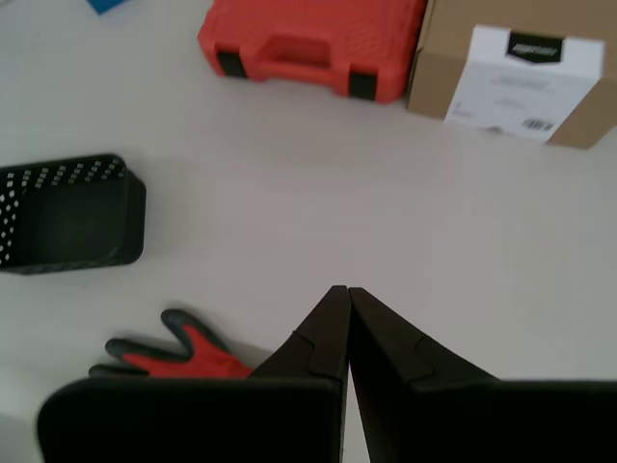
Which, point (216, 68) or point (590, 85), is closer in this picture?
point (590, 85)

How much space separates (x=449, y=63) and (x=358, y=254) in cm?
22.5

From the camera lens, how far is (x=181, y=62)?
0.527m

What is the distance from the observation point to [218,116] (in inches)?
19.66

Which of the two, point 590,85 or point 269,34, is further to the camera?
point 269,34

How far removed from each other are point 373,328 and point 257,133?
0.446m

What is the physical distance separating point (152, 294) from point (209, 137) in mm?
214

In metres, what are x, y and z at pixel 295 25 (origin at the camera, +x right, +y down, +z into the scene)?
(-0.024, -0.247, 0.439)

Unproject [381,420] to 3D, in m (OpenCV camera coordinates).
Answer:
(0.013, 0.036, 0.072)

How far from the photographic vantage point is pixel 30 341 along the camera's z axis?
0.448 meters

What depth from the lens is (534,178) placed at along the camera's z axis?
0.442 meters

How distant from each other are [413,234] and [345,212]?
0.084 meters

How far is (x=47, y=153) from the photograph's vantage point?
1.665 feet

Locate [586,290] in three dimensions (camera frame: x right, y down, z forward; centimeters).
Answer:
(29.9, 6.3, 40.6)

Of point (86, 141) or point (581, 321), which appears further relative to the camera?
point (86, 141)

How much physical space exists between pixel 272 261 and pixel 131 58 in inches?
14.65

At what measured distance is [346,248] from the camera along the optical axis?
0.441 meters

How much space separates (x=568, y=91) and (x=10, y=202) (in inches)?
25.58

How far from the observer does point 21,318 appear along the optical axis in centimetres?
45.6

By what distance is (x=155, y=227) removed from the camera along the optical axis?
46.9 centimetres

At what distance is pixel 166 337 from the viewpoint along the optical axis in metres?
0.436
